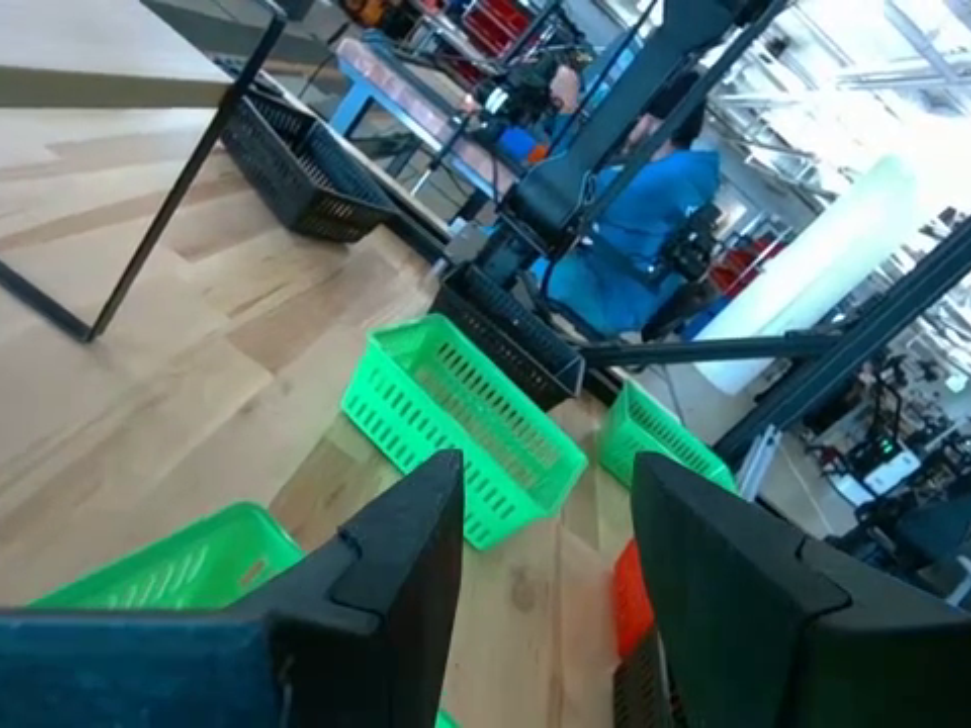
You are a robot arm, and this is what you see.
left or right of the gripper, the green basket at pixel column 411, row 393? left
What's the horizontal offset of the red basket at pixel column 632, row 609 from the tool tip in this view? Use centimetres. right 7.7 cm
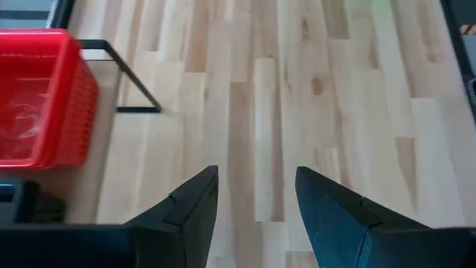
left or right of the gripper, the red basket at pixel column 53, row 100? left
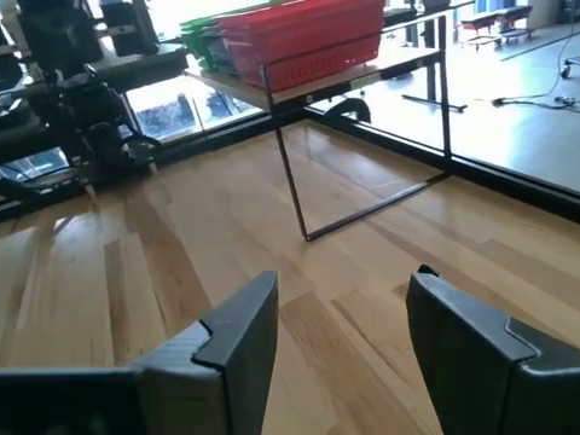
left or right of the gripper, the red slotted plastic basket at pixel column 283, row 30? left
